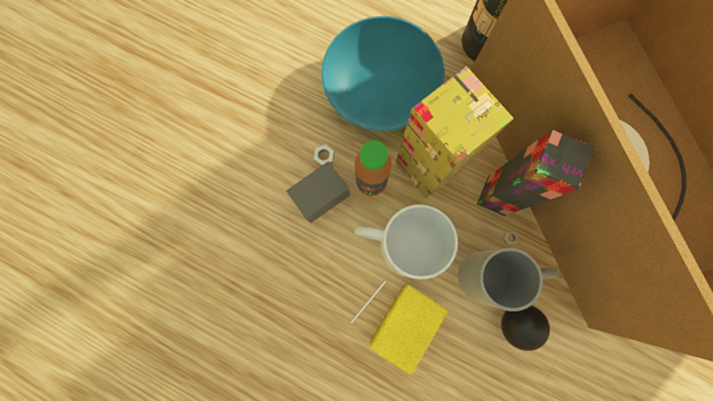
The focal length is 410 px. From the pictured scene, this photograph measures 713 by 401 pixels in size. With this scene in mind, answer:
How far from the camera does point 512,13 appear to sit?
16.75 inches

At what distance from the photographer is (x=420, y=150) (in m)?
0.44

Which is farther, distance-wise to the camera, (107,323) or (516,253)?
(107,323)

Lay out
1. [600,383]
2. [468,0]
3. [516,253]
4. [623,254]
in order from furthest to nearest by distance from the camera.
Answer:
1. [468,0]
2. [600,383]
3. [516,253]
4. [623,254]

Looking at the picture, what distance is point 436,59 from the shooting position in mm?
559

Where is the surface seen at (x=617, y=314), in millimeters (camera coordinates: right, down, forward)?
(291, 127, 454)

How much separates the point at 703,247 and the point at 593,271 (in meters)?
0.21

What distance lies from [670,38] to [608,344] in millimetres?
415

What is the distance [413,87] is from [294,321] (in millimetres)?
364

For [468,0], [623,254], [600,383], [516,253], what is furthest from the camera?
[468,0]

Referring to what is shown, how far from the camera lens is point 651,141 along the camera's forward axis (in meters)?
0.57

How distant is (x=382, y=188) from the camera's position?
0.53 m

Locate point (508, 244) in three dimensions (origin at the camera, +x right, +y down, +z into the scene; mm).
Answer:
(206, 60, 553)

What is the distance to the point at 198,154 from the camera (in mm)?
581

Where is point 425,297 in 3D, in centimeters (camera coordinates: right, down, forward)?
(8.6, 12.2, 50.8)

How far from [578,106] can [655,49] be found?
0.31m

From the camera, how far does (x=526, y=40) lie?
419 mm

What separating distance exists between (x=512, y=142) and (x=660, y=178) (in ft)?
0.72

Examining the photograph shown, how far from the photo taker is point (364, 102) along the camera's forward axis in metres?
0.58

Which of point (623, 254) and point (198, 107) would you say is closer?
point (623, 254)

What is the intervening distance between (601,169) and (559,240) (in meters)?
0.16

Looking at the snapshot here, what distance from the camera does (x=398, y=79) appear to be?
0.59 metres
